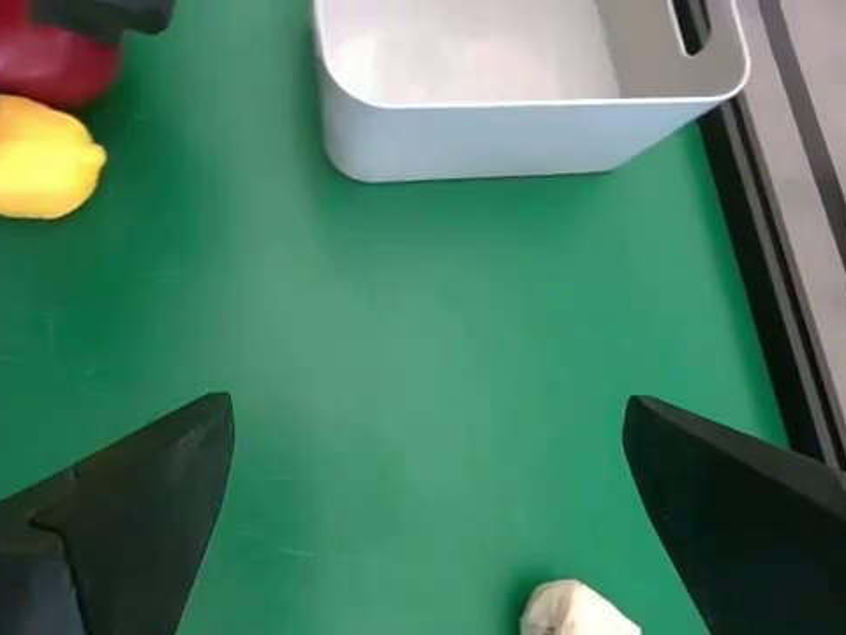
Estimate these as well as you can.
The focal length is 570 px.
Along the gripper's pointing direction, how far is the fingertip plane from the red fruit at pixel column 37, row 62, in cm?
~16.7 cm.
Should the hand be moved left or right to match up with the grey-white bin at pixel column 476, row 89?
Right.
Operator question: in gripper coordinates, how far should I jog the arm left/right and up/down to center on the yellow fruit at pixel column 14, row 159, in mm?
Left by 160 mm, up by 36 mm.
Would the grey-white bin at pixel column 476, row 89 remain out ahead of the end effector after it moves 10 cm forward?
Yep.
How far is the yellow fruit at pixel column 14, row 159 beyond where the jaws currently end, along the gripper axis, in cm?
~14.6 cm.
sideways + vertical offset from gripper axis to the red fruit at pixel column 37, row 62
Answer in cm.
Left by 15.5 cm, up by 7.4 cm.
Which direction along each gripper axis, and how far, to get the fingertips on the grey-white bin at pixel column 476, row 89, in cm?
Right by 4.6 cm, up by 6.5 cm, forward by 25.5 cm.
